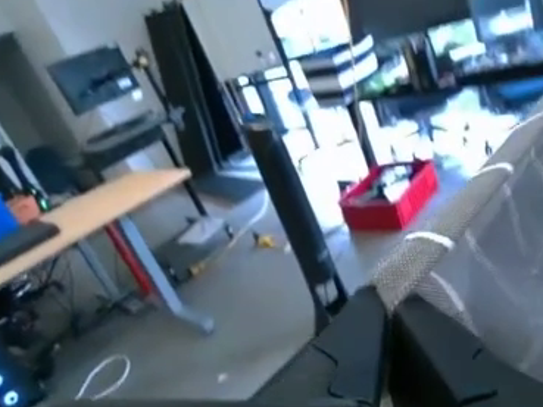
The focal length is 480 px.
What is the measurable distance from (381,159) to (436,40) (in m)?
1.177

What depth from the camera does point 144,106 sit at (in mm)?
3557

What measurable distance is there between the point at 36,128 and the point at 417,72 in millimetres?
3129

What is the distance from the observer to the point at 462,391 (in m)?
0.057

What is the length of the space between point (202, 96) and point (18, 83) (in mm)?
1467

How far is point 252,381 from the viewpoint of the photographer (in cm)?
209.4

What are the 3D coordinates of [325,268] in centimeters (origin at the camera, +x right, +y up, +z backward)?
(23.8, -27.7, -201.5)

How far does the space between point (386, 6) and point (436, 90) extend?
63.2cm

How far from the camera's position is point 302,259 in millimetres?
1997

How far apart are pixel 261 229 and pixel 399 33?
1.718 m

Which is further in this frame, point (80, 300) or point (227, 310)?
point (80, 300)

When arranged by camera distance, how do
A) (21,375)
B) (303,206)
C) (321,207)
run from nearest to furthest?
1. (303,206)
2. (21,375)
3. (321,207)

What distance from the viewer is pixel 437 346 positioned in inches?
2.79

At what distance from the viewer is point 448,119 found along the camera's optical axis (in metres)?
3.344

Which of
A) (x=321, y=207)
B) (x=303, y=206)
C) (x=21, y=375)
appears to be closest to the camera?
(x=303, y=206)

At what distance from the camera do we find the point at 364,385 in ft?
0.197

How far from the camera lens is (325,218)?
3.376 metres

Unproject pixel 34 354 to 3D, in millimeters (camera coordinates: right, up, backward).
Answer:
(-1488, -969, -3183)

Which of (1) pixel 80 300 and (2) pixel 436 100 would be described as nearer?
(2) pixel 436 100

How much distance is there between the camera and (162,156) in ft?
12.353

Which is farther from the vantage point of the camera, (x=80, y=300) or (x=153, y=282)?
(x=80, y=300)

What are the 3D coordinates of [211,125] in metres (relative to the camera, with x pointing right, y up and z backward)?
(-0.561, 0.751, -4.788)

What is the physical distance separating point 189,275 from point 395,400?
3350 millimetres
